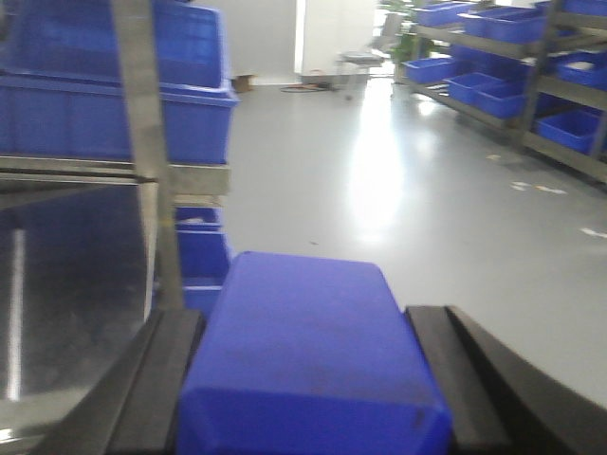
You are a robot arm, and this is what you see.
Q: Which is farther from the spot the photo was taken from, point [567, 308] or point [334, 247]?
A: Point [334, 247].
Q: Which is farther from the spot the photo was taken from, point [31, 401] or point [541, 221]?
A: Point [541, 221].
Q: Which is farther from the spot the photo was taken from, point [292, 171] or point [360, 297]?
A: Point [292, 171].
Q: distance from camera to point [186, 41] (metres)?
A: 1.26 metres.
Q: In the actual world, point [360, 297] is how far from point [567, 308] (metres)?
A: 2.21 metres.
